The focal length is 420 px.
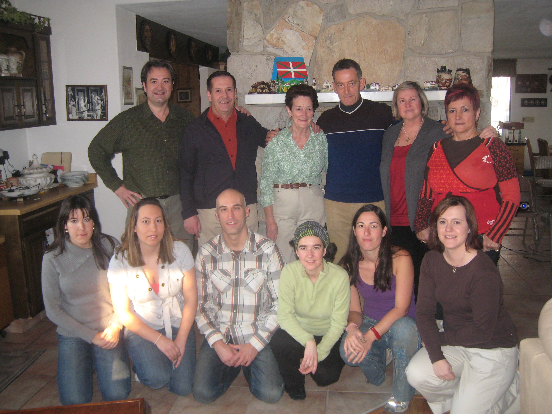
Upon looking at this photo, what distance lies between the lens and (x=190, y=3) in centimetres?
350

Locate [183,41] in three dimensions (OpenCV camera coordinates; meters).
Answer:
(-1.11, -1.98, 5.01)

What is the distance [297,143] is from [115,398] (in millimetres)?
1562

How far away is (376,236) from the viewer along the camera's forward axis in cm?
196

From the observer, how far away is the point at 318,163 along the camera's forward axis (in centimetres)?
236

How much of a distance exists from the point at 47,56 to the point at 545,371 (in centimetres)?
396

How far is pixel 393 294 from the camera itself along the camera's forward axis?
2006 millimetres

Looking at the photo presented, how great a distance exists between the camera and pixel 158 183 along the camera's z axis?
2.46 metres

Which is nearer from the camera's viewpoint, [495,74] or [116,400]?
[116,400]

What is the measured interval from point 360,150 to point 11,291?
2346 millimetres

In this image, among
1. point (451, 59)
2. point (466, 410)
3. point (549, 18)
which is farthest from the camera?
point (549, 18)

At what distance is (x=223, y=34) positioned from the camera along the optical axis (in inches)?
200

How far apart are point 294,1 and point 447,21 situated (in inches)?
41.6

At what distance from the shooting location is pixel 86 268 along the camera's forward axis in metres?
2.02

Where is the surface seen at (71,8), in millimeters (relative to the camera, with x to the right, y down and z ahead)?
(-1720, -1664, 3525)

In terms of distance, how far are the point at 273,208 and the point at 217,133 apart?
0.54 meters

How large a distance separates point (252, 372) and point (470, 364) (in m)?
0.96

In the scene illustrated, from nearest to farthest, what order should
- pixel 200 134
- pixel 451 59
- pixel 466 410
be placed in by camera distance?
pixel 466 410 → pixel 200 134 → pixel 451 59

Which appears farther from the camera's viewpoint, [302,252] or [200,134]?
[200,134]

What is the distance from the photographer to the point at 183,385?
6.61ft

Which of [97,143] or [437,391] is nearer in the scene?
[437,391]

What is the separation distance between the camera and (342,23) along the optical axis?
295cm

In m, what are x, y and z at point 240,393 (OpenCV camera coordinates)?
(-0.17, 0.91, 2.05)
